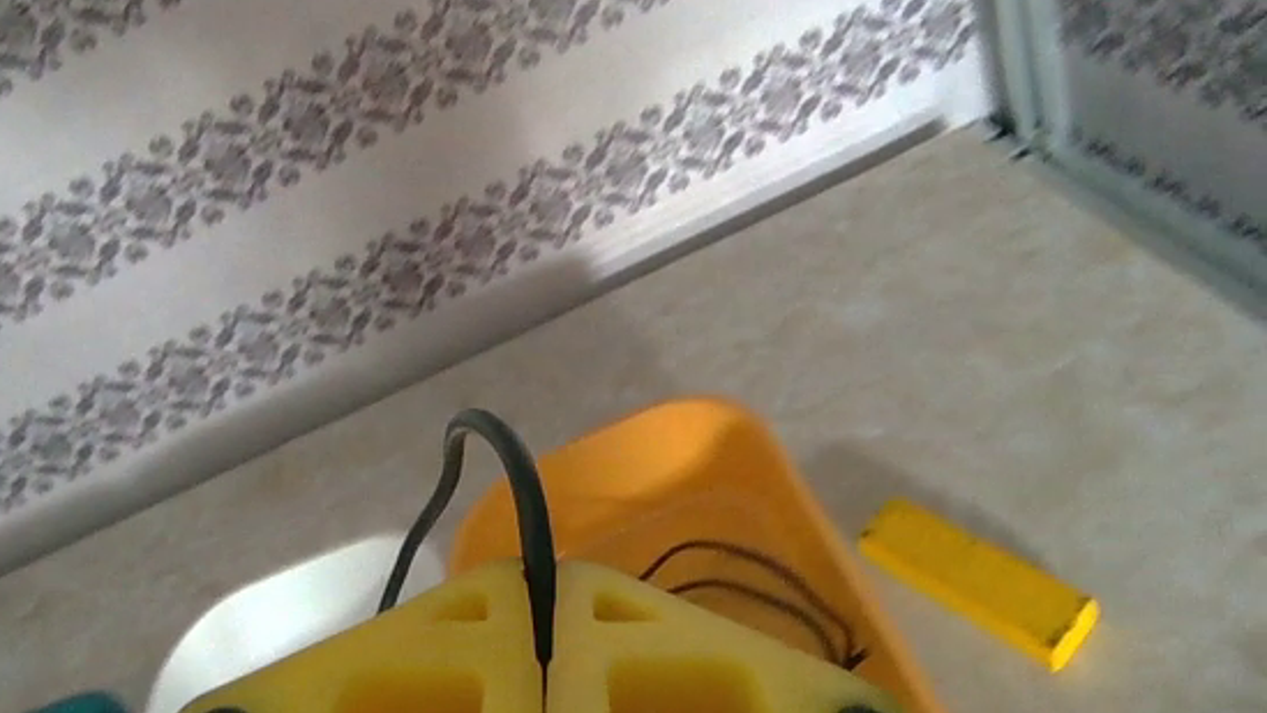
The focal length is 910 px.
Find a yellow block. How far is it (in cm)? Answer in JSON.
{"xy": [1002, 594], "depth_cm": 36.2}
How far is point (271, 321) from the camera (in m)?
0.659
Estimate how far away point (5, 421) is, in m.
0.663
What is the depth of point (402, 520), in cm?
56.4
